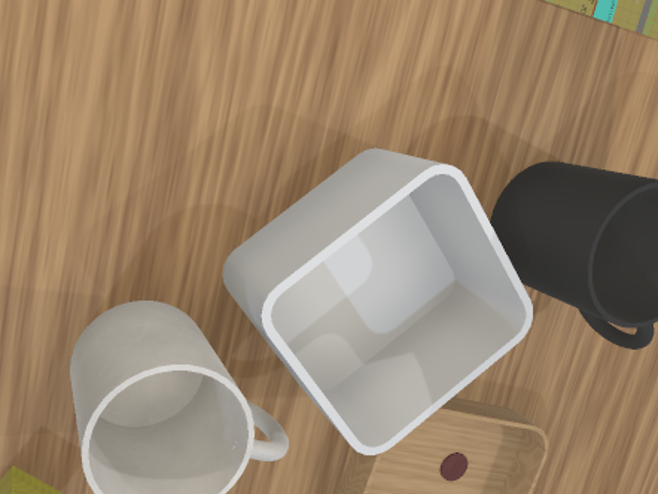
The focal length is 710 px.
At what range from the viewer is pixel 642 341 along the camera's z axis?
452 millimetres

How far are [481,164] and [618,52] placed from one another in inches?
4.75

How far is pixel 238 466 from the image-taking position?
34.0 cm

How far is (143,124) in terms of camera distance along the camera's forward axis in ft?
1.239

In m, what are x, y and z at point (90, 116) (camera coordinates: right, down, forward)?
(-0.126, -0.069, 0.366)

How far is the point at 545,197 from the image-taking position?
443 mm

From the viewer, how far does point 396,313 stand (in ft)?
1.527

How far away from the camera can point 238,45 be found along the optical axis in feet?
1.274

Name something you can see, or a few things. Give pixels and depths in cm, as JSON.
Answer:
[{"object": "bin", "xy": [381, 293], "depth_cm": 45.8}, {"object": "mug", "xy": [163, 417], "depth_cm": 41.7}, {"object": "coin", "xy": [454, 466], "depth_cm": 51.4}]

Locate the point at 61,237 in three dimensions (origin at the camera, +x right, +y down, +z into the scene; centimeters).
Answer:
(-14.5, -0.5, 37.4)

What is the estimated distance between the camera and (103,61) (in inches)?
14.27

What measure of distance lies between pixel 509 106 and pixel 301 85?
143 mm

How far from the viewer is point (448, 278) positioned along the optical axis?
1.558 ft
